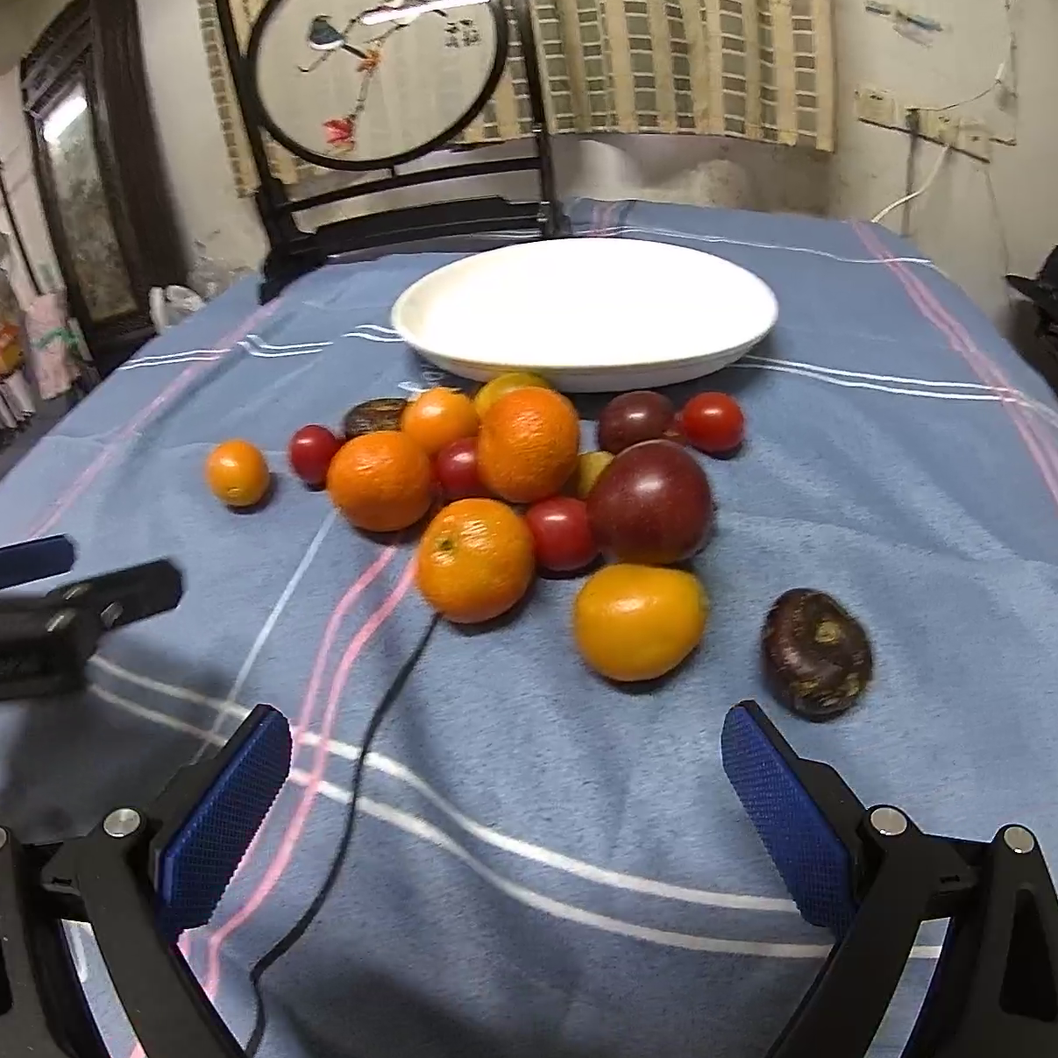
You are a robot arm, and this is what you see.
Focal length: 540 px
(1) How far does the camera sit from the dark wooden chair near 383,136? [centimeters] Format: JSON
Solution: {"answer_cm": 89.3}
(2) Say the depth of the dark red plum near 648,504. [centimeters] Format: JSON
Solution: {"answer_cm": 15.2}
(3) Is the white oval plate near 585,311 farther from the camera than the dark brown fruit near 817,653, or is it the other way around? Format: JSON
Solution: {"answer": "white oval plate"}
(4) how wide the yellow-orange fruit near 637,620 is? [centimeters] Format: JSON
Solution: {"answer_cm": 4.0}
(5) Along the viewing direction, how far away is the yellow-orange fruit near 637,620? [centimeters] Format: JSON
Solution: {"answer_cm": 15.1}
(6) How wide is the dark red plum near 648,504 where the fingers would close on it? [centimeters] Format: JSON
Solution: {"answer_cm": 3.8}
